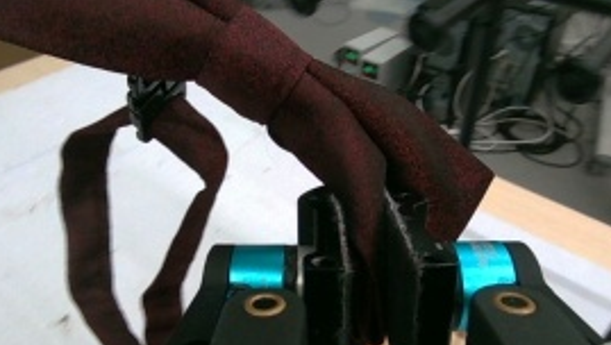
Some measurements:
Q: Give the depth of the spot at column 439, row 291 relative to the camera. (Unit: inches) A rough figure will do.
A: Roughly 3in from the viewpoint.
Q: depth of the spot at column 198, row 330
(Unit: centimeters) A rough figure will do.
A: It's 7cm away.
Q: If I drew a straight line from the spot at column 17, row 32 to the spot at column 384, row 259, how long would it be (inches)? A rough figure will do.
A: I'd say 3in.
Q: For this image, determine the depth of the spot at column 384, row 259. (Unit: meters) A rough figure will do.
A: Close to 0.09m.
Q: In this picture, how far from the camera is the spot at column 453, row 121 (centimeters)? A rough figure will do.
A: It's roughly 156cm from the lens.
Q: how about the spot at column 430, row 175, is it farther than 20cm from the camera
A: No
